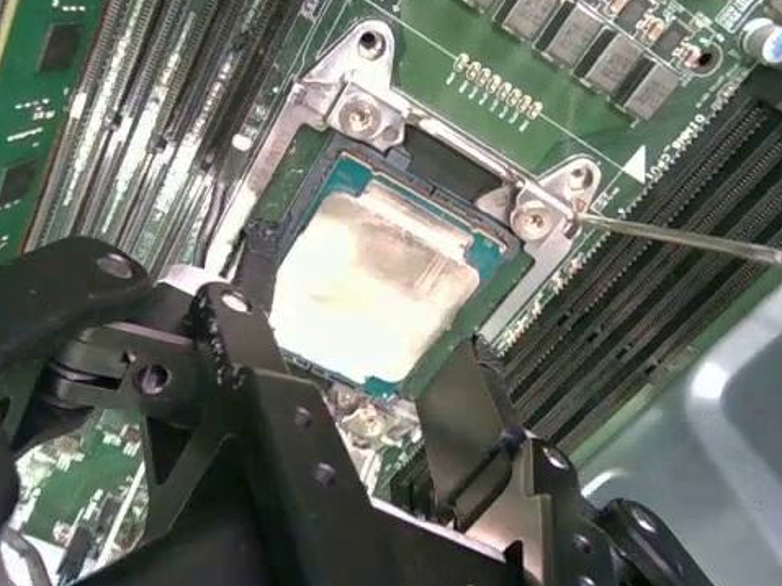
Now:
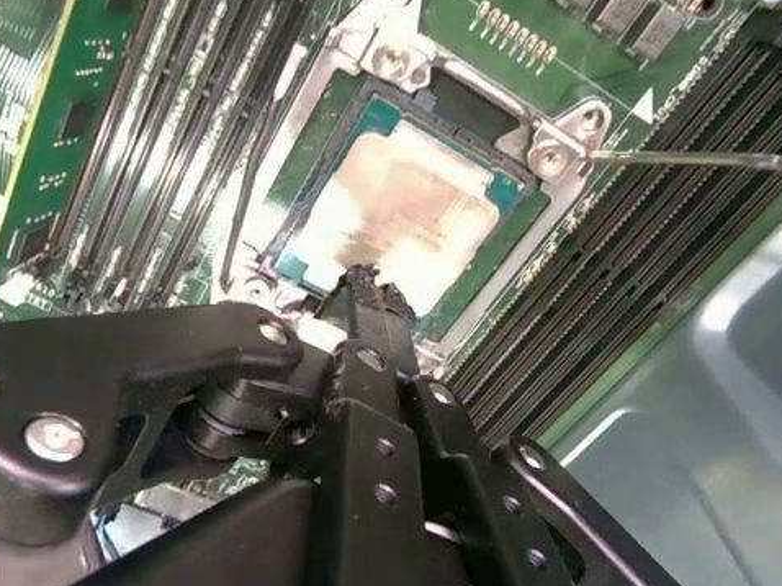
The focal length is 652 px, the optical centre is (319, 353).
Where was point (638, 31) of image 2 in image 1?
[630, 89]
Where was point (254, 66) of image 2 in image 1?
[212, 120]
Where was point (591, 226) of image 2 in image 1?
[579, 289]
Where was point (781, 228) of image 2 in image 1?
[780, 289]
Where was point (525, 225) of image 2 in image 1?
[508, 286]
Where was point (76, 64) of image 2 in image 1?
[7, 129]
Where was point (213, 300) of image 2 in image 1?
hidden
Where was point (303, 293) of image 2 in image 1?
hidden
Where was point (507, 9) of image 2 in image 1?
[488, 62]
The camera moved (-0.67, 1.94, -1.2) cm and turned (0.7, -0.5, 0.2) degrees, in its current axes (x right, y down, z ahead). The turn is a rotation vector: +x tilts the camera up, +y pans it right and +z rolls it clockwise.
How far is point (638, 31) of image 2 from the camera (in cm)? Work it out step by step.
Same point in image 1: (630, 89)
Lens distortion: small
With the camera's turn undone = (630, 89) rotated by (-0.7, 0.5, -0.2) degrees = (635, 96)
Disparity in y = 96 - 31 = 65 px
Pixels from centre = 96 - 353 = -257 px
Depth = (focal length · move down - pixels from centre · move ahead) / disparity = (652 · 1.94 - (-257) · (-1.2)) / 65 = (1264.88 - 308.4) / 65 = 956.48 / 65 = 14.7 cm
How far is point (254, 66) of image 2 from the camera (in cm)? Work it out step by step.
Same point in image 1: (212, 120)
Lens distortion: small
With the camera's turn undone = (212, 120) rotated by (-0.7, 0.5, -0.2) degrees = (217, 130)
Disparity in y = 130 - 66 = 64 px
Pixels from centre = 130 - 353 = -223 px
Depth = (focal length · move down - pixels from centre · move ahead) / disparity = (652 · 1.94 - (-223) · (-1.2)) / 64 = (1264.88 - 267.6) / 64 = 997.28 / 64 = 15.6 cm
